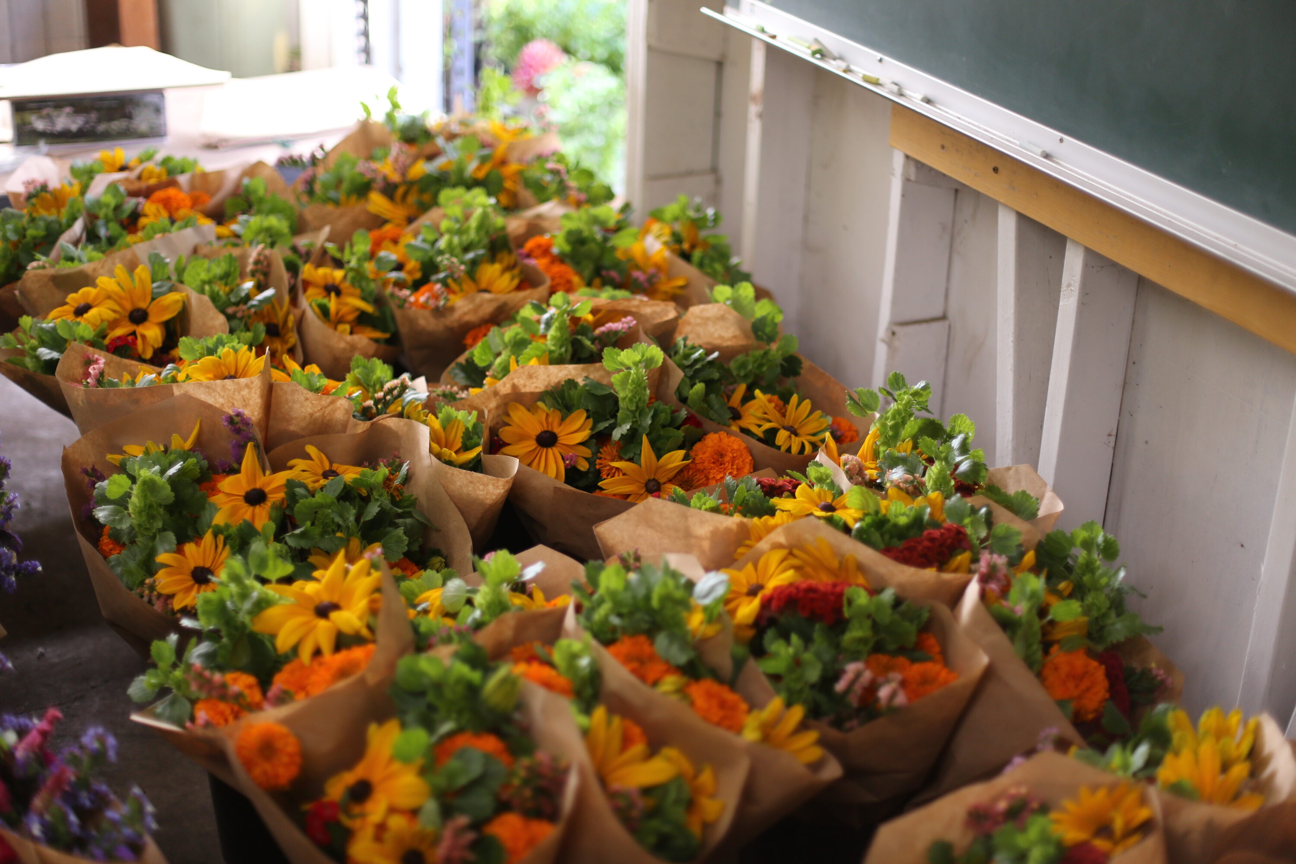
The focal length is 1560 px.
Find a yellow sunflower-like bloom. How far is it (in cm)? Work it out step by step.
Position in the image: (322, 609)
Edges: (267, 635), (380, 576)
Apparent size = √((380 - 267)² + (635 - 576)²) = 127 px
Physical size ≈ 9.1 cm
Depth = focal length · physical size / apparent size = 1560 · 9.1 / 127 = 111.8 cm
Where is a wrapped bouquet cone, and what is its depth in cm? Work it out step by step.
Position in the image: (310, 706)
Edges: (185, 755), (411, 636)
Apparent size = √((411 - 185)² + (755 - 636)²) = 255 px
Physical size ≈ 17.3 cm
Depth = focal length · physical size / apparent size = 1560 · 17.3 / 255 = 105.8 cm
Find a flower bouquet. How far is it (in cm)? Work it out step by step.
Position in the image: (241, 504)
Edges: (74, 516), (443, 492)
Apparent size = √((443 - 74)² + (516 - 492)²) = 370 px
Physical size ≈ 31.5 cm
Depth = focal length · physical size / apparent size = 1560 · 31.5 / 370 = 132.8 cm
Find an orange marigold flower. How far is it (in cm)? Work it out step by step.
Position in the image: (476, 744)
Edges: (437, 745), (512, 754)
Apparent size = √((512 - 437)² + (754 - 745)²) = 76 px
Physical size ≈ 4.9 cm
Depth = focal length · physical size / apparent size = 1560 · 4.9 / 76 = 100.6 cm
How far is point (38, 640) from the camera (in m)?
1.679
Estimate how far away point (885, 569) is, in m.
1.130
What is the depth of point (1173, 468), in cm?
137.7
